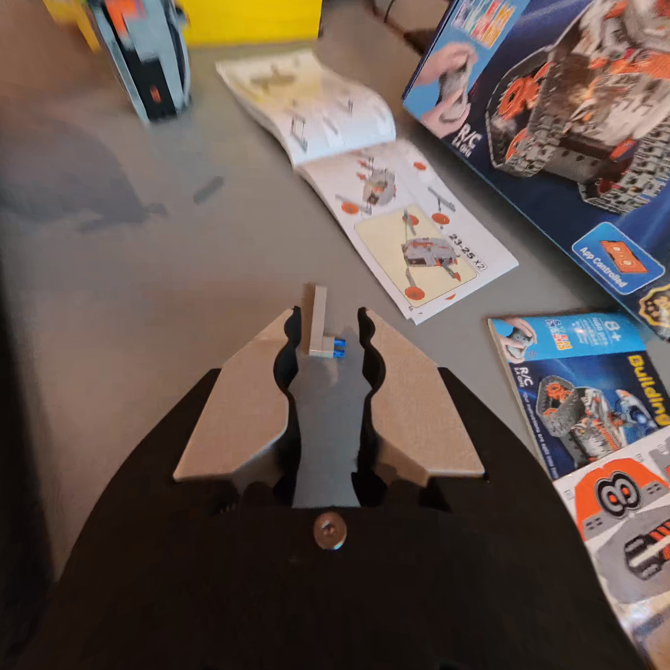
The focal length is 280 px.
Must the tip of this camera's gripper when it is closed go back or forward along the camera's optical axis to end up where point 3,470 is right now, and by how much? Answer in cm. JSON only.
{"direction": "back", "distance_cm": 2.3}

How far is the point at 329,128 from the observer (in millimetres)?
268

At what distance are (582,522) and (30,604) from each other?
275 millimetres

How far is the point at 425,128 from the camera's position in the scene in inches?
12.56

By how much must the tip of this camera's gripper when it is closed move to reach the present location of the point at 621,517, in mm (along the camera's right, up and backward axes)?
(175, -123, -17)

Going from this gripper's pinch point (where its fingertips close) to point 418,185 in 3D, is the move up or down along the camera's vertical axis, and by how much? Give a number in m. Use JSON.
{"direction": "up", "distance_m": 0.129}

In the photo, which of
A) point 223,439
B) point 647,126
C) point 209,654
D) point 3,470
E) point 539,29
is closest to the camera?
point 209,654

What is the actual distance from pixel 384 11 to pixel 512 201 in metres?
0.444

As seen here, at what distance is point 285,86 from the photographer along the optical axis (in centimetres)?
30.6

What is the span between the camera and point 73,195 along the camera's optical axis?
0.710ft

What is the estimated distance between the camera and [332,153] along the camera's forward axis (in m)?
0.273

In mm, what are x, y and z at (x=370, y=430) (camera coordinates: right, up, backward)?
(9, -25, -74)

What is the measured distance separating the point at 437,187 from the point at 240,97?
0.718 feet

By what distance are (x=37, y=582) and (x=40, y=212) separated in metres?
0.231

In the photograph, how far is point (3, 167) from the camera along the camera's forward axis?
21.9cm

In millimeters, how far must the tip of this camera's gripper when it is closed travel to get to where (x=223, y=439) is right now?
95

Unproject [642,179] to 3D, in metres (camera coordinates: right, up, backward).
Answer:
(0.209, 0.106, -0.191)

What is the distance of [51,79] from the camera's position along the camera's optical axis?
0.884 feet

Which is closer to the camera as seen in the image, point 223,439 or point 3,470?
point 223,439

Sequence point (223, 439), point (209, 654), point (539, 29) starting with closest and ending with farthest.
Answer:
point (209, 654) → point (223, 439) → point (539, 29)

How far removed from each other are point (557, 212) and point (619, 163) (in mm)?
42

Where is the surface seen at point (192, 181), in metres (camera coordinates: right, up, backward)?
(-0.122, 0.131, -0.239)

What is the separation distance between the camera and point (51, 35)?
299mm

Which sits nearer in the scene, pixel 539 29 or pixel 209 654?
pixel 209 654

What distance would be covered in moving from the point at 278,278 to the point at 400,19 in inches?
20.42

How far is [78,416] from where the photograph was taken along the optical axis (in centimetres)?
15.4

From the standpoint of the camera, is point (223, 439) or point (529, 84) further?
point (529, 84)
